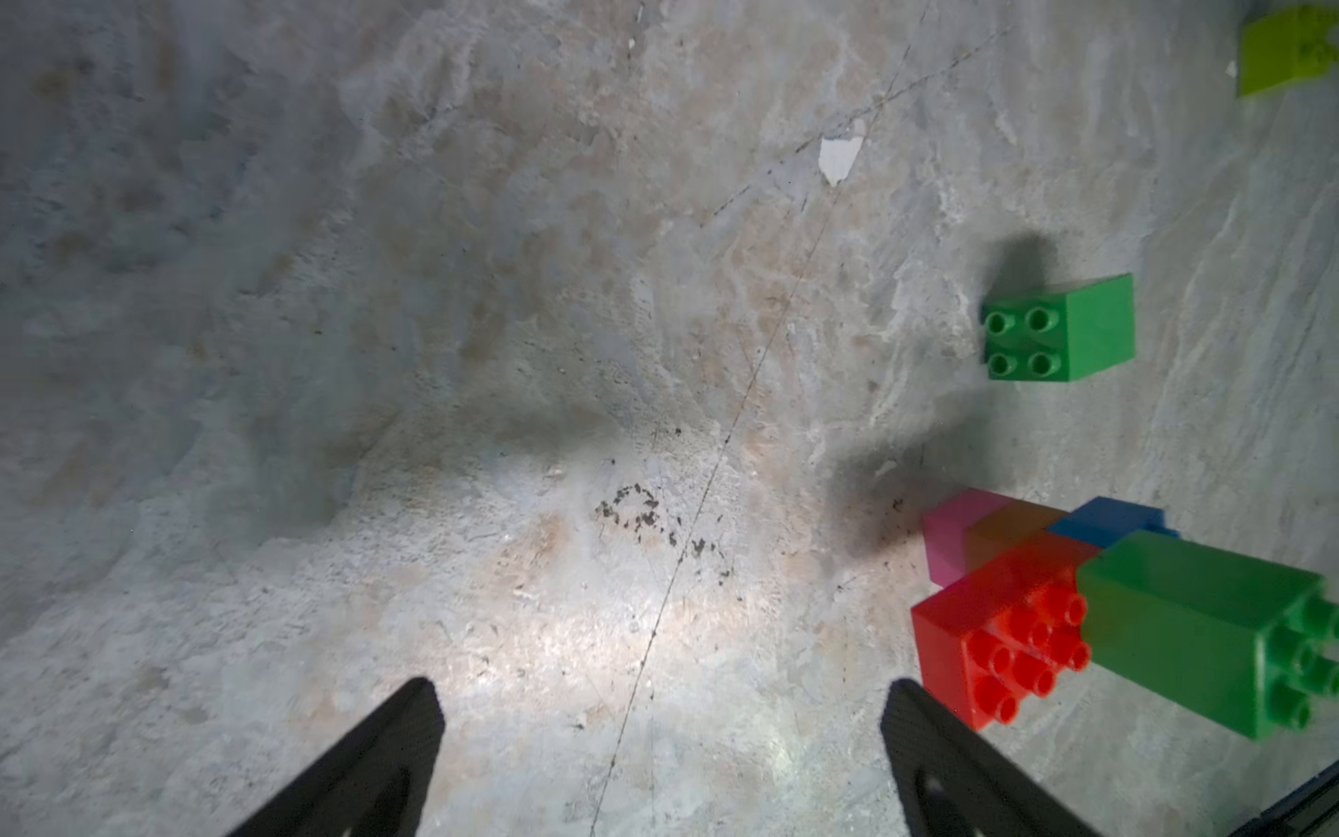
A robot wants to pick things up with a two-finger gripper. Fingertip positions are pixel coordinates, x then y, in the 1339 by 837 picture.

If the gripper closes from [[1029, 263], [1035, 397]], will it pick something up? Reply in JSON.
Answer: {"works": true}

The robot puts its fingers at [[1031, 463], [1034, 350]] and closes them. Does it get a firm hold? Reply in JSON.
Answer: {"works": false, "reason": "finger_hits_object"}

